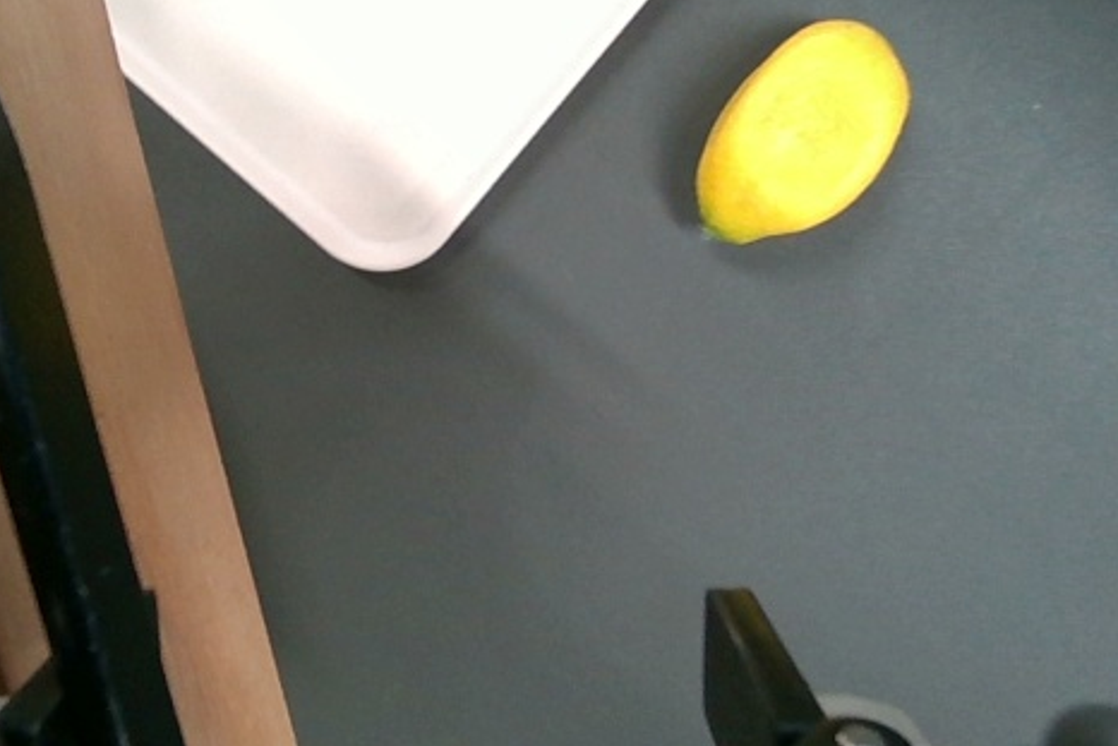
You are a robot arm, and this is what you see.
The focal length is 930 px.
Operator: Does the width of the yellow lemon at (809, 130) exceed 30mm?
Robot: yes
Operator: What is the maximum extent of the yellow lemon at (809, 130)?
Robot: 3.4in
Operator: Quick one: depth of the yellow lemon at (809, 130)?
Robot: 12.2in
